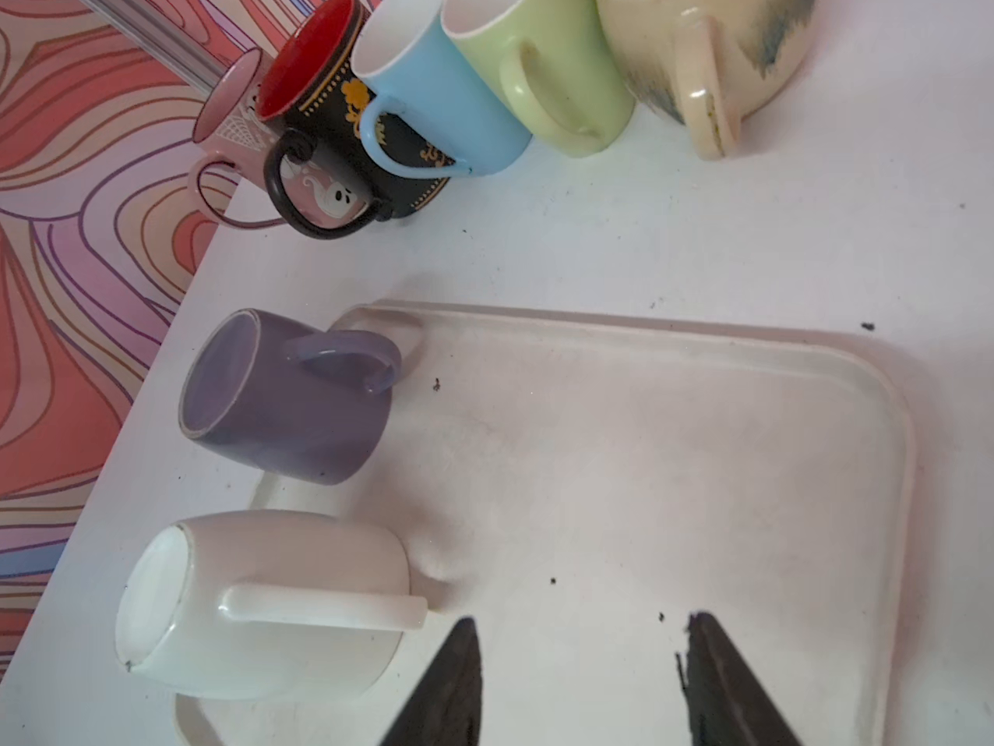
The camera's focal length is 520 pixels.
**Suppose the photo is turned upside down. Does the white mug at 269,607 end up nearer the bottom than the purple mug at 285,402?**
No.

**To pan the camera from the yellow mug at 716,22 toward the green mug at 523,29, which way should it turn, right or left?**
Left.

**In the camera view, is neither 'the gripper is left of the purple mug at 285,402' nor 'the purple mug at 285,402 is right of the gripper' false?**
No.

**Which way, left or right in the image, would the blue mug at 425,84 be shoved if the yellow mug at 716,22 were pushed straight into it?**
Left.

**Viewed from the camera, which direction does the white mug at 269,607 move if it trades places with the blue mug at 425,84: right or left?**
Right.

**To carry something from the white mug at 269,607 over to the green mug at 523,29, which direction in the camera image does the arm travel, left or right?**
Right.

